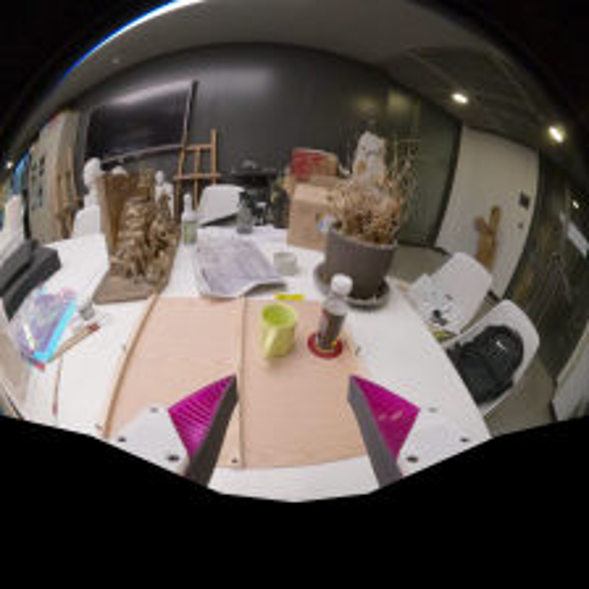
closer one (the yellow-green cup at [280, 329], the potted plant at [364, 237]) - The yellow-green cup.
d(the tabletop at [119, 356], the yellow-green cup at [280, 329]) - 384 millimeters.
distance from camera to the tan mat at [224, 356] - 481 millimeters.
